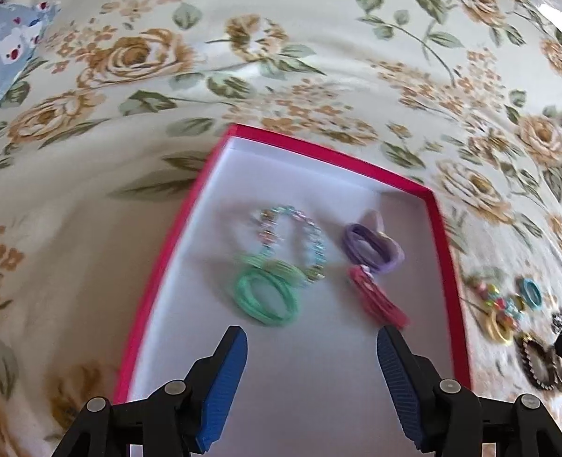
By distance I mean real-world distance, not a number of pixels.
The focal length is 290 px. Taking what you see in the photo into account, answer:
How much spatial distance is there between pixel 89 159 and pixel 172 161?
0.099 metres

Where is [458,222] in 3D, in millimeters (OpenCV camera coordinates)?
(204, -12, 290)

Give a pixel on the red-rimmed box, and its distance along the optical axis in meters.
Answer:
(158, 274), 0.153 meters

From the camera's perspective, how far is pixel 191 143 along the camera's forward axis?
27.7 centimetres

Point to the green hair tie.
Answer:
[266,295]

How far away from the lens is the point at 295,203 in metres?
0.245

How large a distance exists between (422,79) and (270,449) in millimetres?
582

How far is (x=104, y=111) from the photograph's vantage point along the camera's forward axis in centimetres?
29.7

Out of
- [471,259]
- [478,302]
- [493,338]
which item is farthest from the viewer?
[471,259]

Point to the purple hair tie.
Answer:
[370,244]

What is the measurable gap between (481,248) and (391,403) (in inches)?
8.54

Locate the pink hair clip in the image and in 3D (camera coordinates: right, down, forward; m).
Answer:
(378, 300), at (0.070, 0.052, 0.195)

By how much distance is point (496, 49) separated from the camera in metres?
0.388

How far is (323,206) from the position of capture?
251 millimetres

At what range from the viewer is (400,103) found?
0.427 m

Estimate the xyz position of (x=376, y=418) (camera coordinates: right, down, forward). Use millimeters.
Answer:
(59, 120, 147)

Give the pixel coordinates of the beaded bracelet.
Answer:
(293,236)

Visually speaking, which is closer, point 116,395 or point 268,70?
point 116,395

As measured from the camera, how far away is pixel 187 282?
7.14 inches

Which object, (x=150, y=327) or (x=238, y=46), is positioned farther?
(x=238, y=46)

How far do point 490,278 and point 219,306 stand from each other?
0.896 feet

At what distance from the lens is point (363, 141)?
34.2cm
